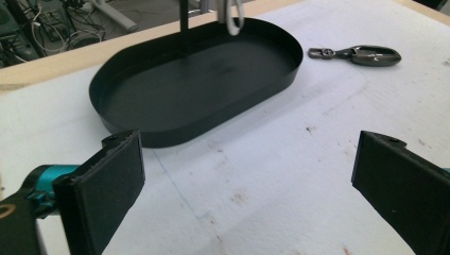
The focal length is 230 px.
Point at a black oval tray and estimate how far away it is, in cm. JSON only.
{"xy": [172, 86], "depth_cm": 30.8}
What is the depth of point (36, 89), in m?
0.289
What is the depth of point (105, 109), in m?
0.274
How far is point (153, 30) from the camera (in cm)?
42.4
